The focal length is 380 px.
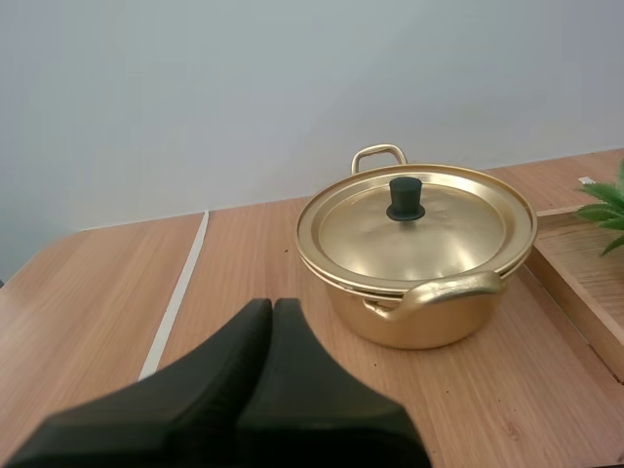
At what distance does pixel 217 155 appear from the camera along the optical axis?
1.521ft

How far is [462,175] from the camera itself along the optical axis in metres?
0.32

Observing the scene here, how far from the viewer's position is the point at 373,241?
26.4 cm

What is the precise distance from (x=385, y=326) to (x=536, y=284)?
0.478 ft

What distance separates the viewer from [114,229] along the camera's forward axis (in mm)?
503

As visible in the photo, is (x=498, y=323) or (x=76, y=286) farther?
(x=76, y=286)

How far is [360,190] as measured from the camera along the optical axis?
342mm

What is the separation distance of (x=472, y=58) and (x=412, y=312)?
1.112ft

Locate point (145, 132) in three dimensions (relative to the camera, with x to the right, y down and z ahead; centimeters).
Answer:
(-20.3, -11.8, 44.3)

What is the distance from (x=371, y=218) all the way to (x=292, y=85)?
0.716ft

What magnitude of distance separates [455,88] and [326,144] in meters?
0.16

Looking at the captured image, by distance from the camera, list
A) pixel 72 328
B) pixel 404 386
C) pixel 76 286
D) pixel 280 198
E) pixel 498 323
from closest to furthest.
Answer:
pixel 404 386 → pixel 498 323 → pixel 72 328 → pixel 76 286 → pixel 280 198

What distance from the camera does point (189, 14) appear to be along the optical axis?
0.38 metres

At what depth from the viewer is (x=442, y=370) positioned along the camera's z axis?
10.00 inches

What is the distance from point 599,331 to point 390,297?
0.470ft

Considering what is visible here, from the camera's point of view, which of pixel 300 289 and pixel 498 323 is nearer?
pixel 498 323

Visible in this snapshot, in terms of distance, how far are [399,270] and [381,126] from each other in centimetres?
26.3

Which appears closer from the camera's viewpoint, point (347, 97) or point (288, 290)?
point (288, 290)

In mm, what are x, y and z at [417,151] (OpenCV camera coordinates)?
(123, -102, 473)

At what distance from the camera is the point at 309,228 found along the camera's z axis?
29.3 cm

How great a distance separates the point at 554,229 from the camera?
1.139 feet

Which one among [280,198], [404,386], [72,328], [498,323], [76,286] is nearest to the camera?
[404,386]

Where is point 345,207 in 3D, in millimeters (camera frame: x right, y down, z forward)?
(23, -22, 321)
